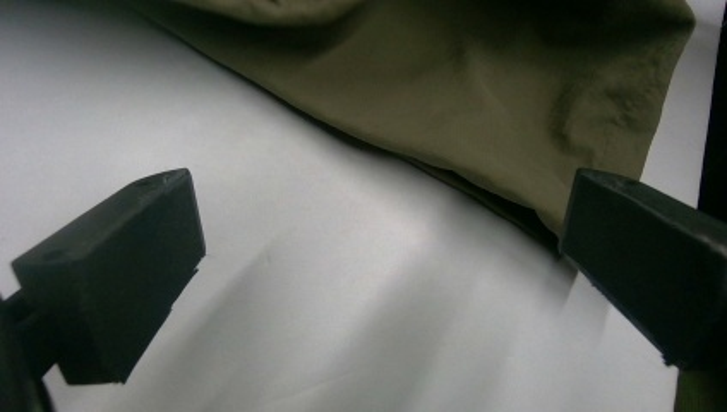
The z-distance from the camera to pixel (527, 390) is 11.8 cm.
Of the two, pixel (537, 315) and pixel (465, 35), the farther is pixel (465, 35).
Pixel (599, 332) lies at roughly 13.5 cm from the camera.
